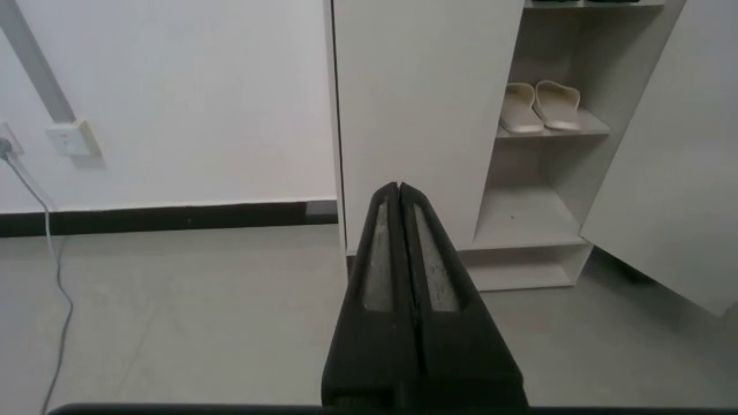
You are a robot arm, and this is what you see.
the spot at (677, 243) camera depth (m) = 0.56
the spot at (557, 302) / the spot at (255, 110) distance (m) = 0.71
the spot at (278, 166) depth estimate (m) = 0.82
